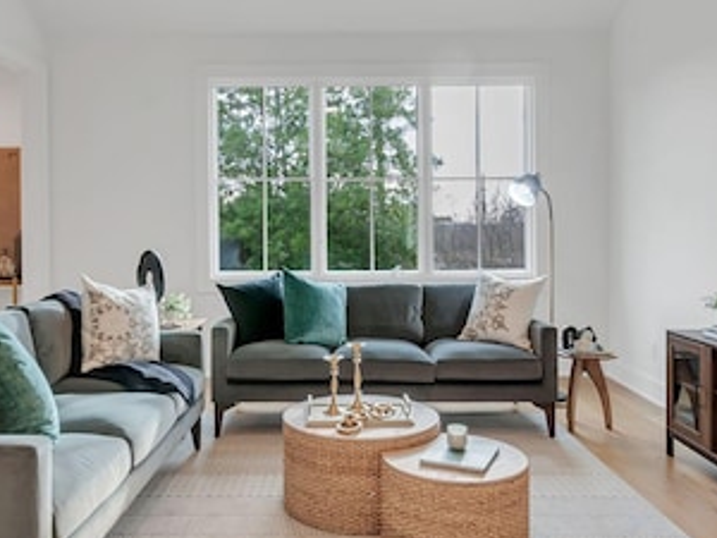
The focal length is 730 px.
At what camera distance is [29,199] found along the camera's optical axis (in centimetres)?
534

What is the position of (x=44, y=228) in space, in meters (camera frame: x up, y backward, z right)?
(0.31, -5.40, -2.39)

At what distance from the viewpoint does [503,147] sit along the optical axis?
18.7ft

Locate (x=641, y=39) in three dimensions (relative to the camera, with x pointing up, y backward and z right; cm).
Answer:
(157, -501, 192)

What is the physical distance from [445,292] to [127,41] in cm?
307

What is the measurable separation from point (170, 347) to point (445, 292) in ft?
6.17

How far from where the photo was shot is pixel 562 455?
3796mm

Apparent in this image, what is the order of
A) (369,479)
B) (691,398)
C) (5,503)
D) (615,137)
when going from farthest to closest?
(615,137), (691,398), (369,479), (5,503)

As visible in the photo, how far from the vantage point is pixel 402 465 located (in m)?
2.62

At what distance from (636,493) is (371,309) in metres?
1.93

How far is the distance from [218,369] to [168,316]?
1.52 ft

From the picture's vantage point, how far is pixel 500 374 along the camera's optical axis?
13.6 ft

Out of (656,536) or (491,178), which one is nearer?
(656,536)

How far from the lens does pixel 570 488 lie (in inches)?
131

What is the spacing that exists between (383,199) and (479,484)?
3.44m

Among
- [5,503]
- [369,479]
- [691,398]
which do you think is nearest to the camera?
[5,503]

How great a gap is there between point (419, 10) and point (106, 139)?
2.54 meters

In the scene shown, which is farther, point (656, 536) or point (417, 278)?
point (417, 278)

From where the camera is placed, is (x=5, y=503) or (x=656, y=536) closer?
(x=5, y=503)

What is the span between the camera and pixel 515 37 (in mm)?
5554

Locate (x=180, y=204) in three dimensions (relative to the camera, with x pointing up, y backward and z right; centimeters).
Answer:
(50, -550, -137)

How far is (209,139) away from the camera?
5.49 metres

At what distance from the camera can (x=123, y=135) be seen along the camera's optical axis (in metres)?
5.46
